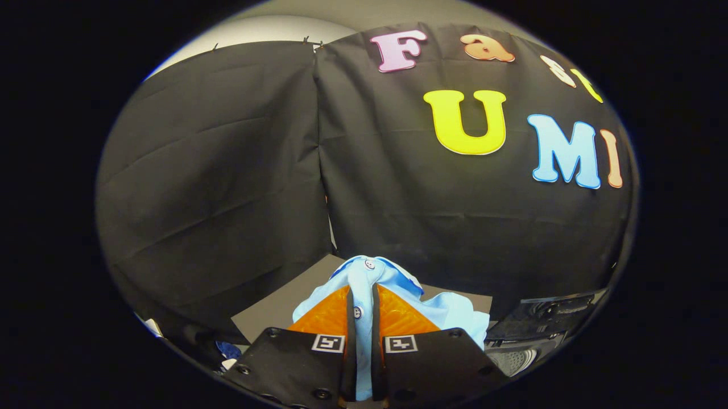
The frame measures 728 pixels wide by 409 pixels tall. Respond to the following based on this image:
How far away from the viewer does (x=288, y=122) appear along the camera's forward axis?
2.067ft

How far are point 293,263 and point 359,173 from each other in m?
0.542

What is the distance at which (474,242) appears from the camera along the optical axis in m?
0.667

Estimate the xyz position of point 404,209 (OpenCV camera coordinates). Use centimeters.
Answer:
(14.5, -1.2, 75.6)

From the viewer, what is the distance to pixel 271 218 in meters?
0.675

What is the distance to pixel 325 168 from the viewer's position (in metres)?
0.765

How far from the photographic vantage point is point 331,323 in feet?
0.265

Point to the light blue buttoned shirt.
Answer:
(364, 279)

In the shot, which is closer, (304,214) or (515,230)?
(515,230)

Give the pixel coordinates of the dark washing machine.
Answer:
[540,324]

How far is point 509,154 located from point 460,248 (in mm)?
480

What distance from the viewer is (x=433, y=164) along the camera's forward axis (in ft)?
2.147

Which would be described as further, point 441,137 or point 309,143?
point 309,143

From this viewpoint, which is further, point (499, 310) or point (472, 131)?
point (499, 310)

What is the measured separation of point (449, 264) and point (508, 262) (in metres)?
0.277

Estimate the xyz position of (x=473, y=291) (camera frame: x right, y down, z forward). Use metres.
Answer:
(0.504, 0.435, 0.718)

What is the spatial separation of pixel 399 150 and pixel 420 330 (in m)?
0.701

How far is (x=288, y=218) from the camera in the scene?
72.0cm

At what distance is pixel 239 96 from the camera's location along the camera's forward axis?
0.444 m
